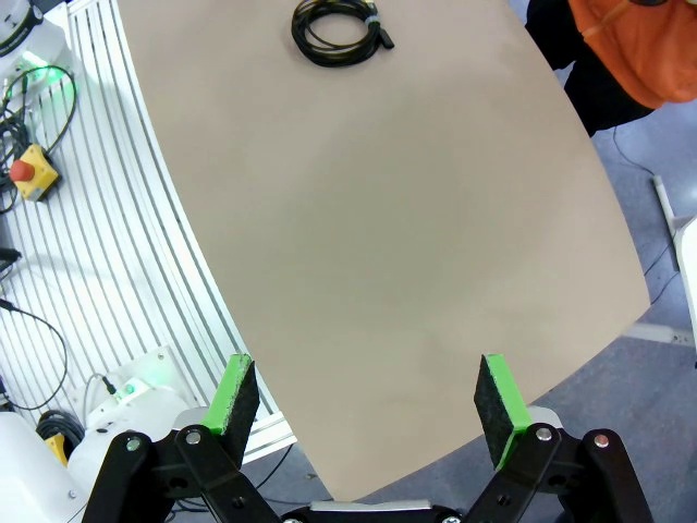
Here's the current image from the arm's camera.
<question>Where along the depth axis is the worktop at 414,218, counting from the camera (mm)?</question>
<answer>About 498 mm.</answer>
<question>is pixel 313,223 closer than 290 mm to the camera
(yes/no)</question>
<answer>No.</answer>
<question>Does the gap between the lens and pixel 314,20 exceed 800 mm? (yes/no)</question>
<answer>No.</answer>
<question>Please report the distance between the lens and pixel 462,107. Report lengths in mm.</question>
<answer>About 511 mm.</answer>
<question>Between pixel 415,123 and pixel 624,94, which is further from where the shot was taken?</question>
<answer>Pixel 624,94.</answer>
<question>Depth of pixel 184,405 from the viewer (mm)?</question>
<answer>About 576 mm.</answer>
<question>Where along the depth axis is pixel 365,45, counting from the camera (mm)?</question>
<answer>About 482 mm.</answer>
